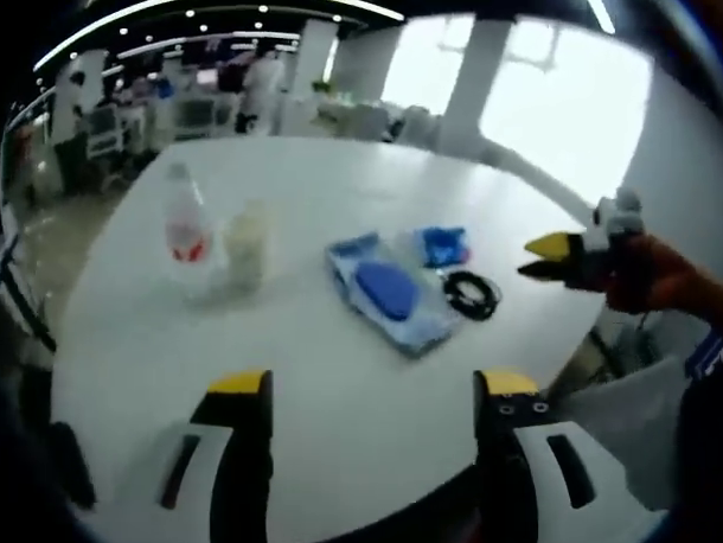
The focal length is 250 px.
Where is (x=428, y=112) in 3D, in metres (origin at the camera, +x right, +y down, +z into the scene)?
(0.732, -1.772, 2.326)

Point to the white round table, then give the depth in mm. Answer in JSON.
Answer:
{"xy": [170, 346], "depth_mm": 220}

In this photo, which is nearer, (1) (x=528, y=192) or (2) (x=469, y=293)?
(2) (x=469, y=293)

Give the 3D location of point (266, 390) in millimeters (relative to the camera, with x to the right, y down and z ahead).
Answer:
(-40, 49, 91)

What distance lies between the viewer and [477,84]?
2077mm

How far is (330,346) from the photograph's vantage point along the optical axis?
280mm

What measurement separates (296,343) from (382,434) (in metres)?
0.14

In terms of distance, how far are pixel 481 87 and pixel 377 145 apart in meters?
2.18

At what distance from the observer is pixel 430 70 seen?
2.66 m

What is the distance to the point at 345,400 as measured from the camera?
9.24 inches

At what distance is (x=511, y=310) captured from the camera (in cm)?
39.7

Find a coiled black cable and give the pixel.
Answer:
[471, 295]

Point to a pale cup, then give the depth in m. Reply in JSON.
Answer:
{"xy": [244, 241], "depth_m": 0.262}

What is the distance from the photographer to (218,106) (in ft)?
5.15

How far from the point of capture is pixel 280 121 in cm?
246.4

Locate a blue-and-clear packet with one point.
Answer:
(386,292)

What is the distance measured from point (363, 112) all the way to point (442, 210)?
118.2 cm

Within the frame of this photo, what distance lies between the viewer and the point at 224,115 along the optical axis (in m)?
1.68

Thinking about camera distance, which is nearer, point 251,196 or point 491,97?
point 251,196

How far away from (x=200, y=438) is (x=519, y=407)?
11.2cm

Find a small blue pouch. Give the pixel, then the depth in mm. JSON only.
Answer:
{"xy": [441, 244], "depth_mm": 463}

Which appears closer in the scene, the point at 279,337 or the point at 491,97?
the point at 279,337

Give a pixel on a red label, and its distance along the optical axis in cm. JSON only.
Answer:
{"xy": [192, 249], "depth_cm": 23.3}
